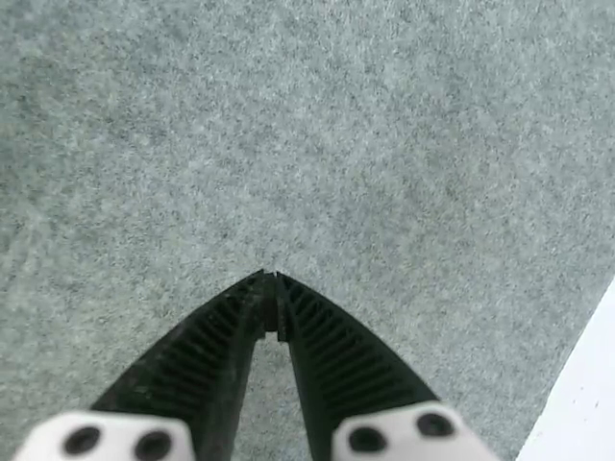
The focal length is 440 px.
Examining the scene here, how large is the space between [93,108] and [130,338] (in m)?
0.11

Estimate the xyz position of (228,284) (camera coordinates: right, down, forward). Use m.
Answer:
(-0.039, 0.032, 0.229)

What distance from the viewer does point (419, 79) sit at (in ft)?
0.81

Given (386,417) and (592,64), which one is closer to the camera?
(386,417)

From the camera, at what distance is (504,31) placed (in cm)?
26.3

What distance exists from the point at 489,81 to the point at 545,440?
0.27 meters

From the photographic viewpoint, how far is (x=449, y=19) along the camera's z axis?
0.25 metres

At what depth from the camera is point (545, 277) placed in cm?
31.6

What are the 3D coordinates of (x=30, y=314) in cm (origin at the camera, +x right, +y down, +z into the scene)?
(-12.2, 4.1, 19.7)

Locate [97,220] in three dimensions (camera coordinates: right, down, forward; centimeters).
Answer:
(-9.3, -0.2, 20.0)

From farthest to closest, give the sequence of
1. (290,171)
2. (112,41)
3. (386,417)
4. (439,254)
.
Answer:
(439,254) > (290,171) > (112,41) > (386,417)

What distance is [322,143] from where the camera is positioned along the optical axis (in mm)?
234

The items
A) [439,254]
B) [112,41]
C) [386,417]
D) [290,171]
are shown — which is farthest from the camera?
[439,254]

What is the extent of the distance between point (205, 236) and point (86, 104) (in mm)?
79

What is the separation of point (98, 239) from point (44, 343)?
0.05 meters

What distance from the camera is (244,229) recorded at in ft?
0.74

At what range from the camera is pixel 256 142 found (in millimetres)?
220

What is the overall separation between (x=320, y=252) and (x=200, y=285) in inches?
2.68

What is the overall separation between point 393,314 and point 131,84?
0.638 feet

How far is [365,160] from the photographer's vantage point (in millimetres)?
245

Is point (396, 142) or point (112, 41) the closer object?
point (112, 41)

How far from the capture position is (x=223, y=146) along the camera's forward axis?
0.21 m
